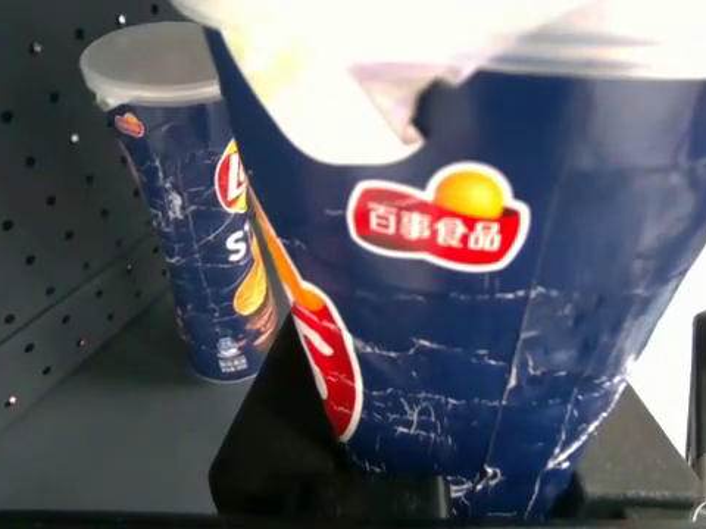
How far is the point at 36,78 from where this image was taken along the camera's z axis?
0.240 meters

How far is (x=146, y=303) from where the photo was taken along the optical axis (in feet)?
1.193

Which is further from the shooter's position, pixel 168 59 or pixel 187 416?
pixel 187 416

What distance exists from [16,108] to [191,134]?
10.5 centimetres

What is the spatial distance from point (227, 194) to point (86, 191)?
11.7 cm

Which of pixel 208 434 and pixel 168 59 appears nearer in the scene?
pixel 168 59

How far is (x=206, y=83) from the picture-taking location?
191 mm

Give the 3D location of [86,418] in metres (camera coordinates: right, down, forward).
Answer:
(-0.165, 0.095, 0.306)

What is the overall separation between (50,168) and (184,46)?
0.372ft

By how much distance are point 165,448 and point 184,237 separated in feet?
0.473

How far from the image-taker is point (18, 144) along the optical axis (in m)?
0.244

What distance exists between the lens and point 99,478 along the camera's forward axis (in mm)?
282

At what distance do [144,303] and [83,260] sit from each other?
69mm

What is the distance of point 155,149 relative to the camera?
20.0 centimetres

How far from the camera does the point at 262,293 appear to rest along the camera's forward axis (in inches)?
11.34

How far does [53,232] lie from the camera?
27.8 cm

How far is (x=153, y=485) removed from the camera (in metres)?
0.278

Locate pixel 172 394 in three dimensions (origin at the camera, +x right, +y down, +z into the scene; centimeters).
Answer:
(-11.7, 8.5, 32.0)

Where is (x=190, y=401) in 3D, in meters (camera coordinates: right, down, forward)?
(-0.104, 0.089, 0.316)

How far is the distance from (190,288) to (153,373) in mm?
108
